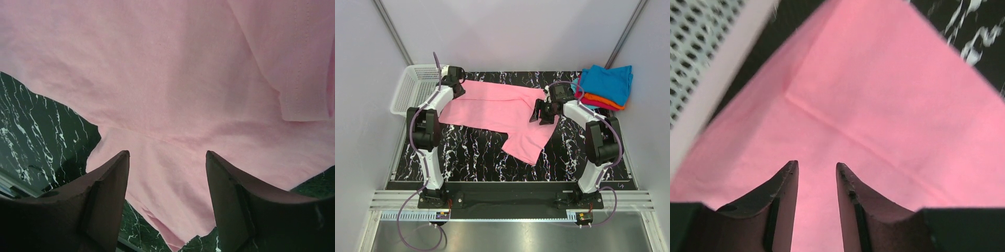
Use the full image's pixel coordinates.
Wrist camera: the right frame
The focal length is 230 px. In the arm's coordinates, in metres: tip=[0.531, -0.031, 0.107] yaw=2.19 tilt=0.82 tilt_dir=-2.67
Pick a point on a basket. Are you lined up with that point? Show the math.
Basket: pixel (670, 77)
Where the gripper would land, going straight down: (804, 153)
Gap right in the image ≈ -0.124 m
Gap up in the image ≈ 0.070 m
Image right, in the arm's axes = (cos(yaw), sin(yaw)) = (cos(2.19), sin(2.19)) = (-0.580, 0.814)
Image up, in the arm's axes = (-sin(yaw), cos(yaw)) = (-0.814, -0.580)
Move = gap right × image right + gap up × image up = -0.124 × (-0.580, 0.814) + 0.070 × (-0.814, -0.580) = (0.015, -0.142) m
Goal = tip + move = (0.531, -0.031) + (0.015, -0.142) = (0.546, -0.173) m
Distance to move = √(0.015² + (-0.142)²) = 0.143 m
Lined up (within 0.02 m)? 0.143 ≥ 0.02, so no
